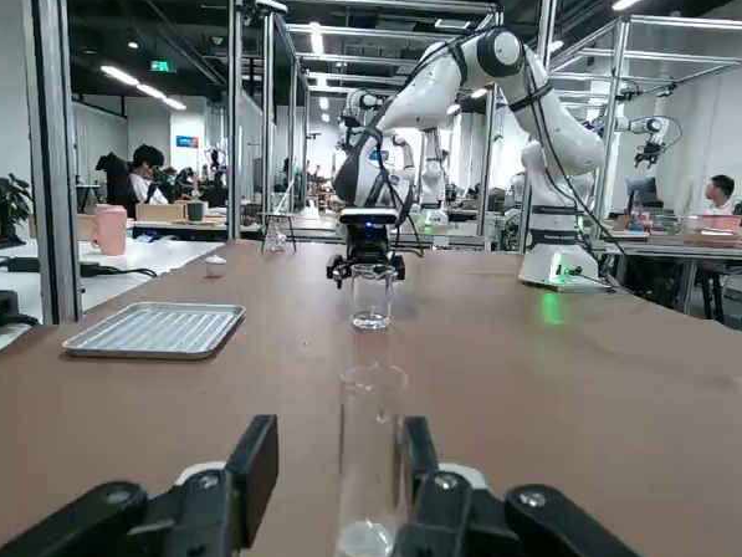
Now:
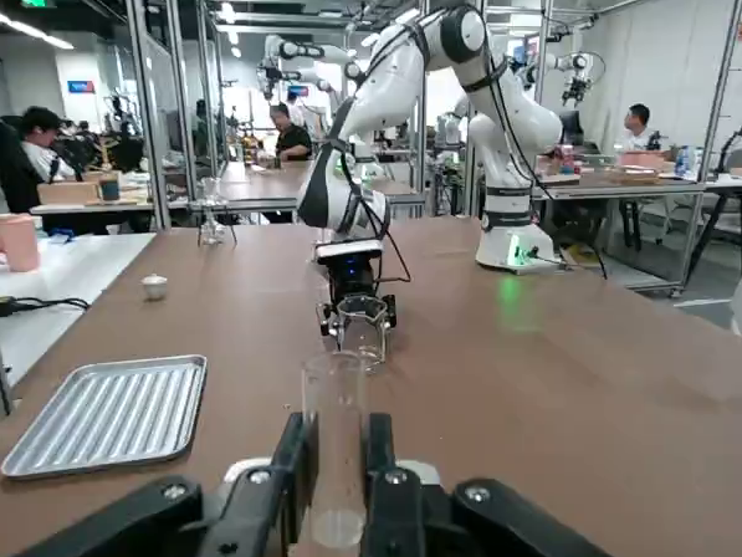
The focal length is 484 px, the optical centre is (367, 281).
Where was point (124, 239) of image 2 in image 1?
[198, 244]
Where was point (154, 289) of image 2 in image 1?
[214, 267]
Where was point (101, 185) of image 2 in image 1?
[187, 207]
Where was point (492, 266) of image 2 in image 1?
[533, 283]
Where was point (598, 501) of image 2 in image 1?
[581, 424]
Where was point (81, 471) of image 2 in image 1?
[123, 356]
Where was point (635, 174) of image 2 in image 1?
[712, 236]
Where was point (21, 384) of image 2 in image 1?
[91, 311]
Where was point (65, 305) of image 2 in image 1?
[138, 273]
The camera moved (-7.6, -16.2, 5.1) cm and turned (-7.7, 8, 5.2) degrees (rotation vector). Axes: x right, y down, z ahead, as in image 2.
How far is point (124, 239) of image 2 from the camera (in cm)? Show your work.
Match in image 1: (198, 244)
Lens distortion: small
With the camera's turn undone = (198, 244) rotated by (7.7, -8, -5.2) degrees = (108, 193)
Shift in y = 193 - 239 = -46 px
Pixels from centre = 193 - 281 = -88 px
Depth = (focal length * move down - pixels from centre * move ahead) / shift = (484 * (-16.2) - (-88) * 5.1) / (-46) = (-7840.8 - (-448.8)) / (-46) = -7392 / (-46) = 160.7 cm
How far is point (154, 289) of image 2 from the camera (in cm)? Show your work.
Match in image 1: (214, 267)
Lens distortion: small
With the camera's turn undone = (214, 267) rotated by (7.7, -8, -5.2) degrees = (130, 217)
Shift in y = 217 - 289 = -72 px
Pixels from centre = 217 - 281 = -64 px
Depth = (focal length * move down - pixels from centre * move ahead) / shift = (484 * (-16.2) - (-64) * 5.1) / (-72) = (-7840.8 - (-326.4)) / (-72) = -7514.4 / (-72) = 104.4 cm
